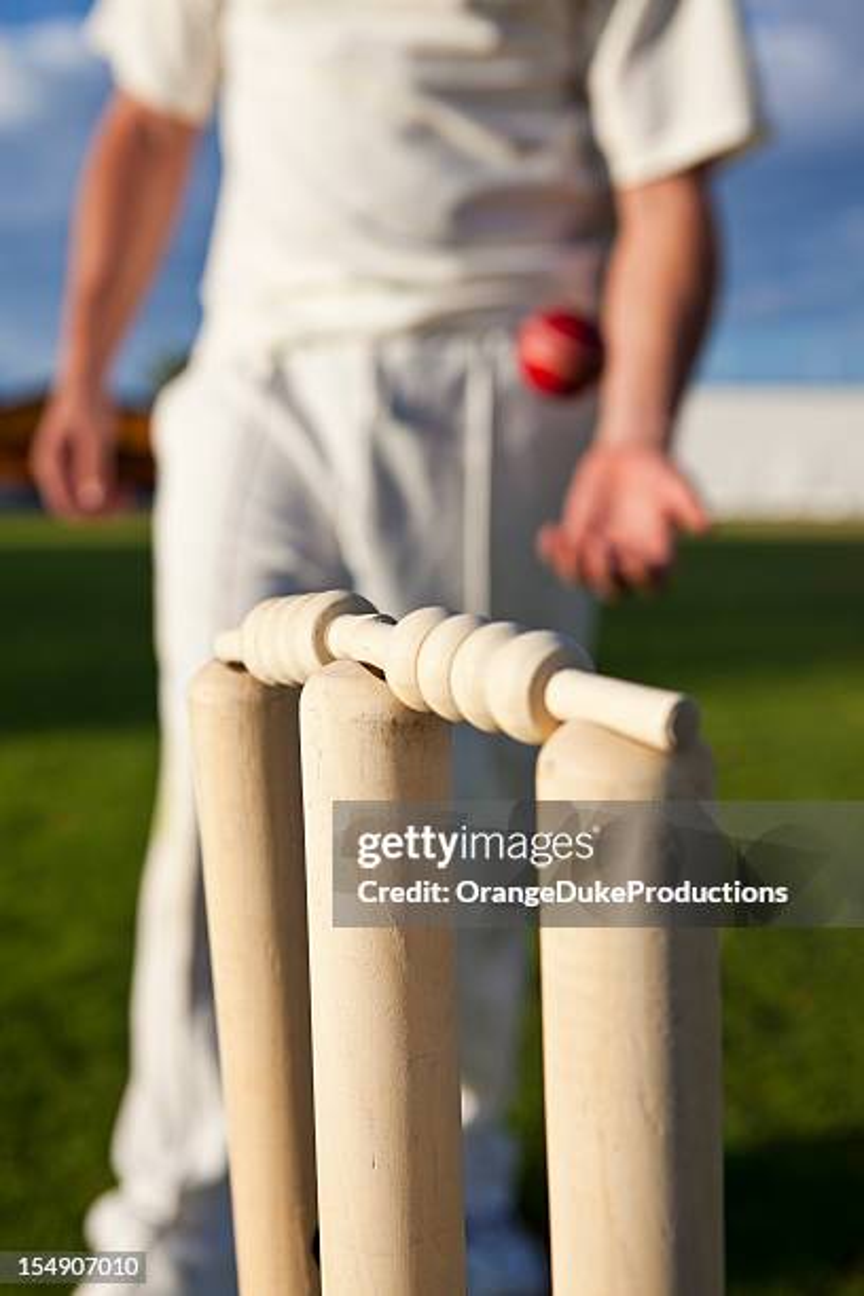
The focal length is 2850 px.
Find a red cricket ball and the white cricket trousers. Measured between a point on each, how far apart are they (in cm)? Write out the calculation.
Red cricket ball: pixel (560, 352), depth ≈ 237.4 cm
White cricket trousers: pixel (401, 538), depth ≈ 239.4 cm
Difference across the image ≈ 20.3 cm
Depth difference = 239.4 - 237.4 = 2.0 cm
Total distance = √(difference across the image² + depth difference²) = √(20.3² + 2.0²) = 20.4 cm
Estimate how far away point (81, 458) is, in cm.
273.2
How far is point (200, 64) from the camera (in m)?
2.556
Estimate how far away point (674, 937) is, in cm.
145.3
